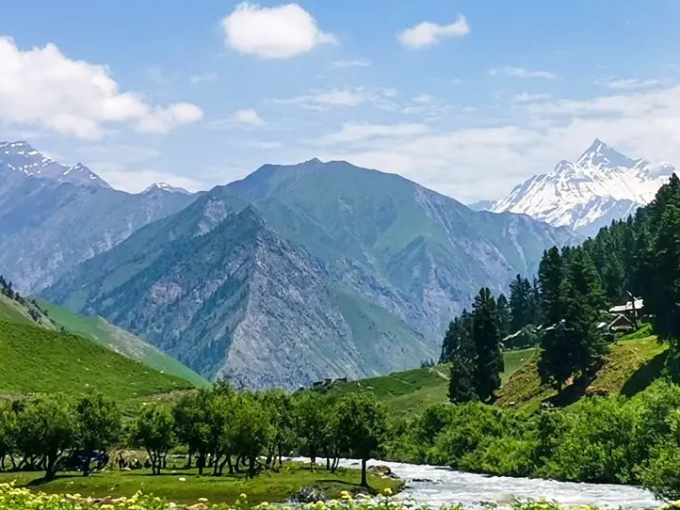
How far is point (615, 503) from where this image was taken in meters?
58.7

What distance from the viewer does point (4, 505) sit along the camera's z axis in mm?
22827

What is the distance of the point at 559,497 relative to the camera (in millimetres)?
69268

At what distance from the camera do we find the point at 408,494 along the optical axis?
3079 inches

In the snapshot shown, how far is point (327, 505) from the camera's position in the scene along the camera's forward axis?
85.6 ft

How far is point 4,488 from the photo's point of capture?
28.0m

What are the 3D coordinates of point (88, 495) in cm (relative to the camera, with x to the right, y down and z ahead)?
(-2010, 1958, 7897)

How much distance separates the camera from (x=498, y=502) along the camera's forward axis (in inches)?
2147

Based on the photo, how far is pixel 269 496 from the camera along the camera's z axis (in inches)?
3035

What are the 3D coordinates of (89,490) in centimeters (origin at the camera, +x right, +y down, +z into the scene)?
(-2118, 2031, 8351)

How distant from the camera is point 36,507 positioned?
2360 centimetres
